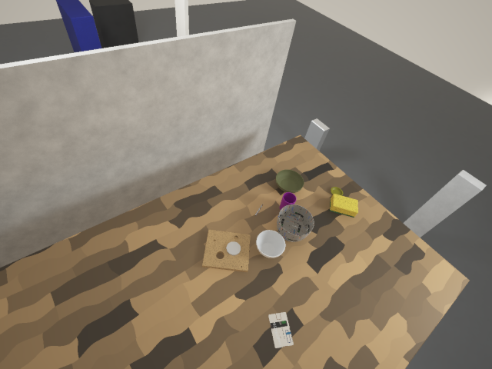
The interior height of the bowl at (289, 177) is 3 centimetres.
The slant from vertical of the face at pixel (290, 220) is 88 deg.
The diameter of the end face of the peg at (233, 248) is 5 centimetres.
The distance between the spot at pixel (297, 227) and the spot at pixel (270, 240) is 12 centimetres.
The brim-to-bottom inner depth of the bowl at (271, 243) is 4 centimetres.
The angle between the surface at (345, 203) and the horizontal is 0 deg.
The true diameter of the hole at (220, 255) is 3 centimetres.
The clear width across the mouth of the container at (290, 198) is 5 centimetres.
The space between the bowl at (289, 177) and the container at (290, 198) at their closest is 4 centimetres.
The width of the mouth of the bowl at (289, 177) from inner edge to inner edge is 11 centimetres.
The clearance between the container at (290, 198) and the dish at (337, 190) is 20 centimetres.
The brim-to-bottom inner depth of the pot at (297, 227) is 6 centimetres.
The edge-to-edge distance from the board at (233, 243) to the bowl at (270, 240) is 3 centimetres.
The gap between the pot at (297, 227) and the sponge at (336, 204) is 13 centimetres.
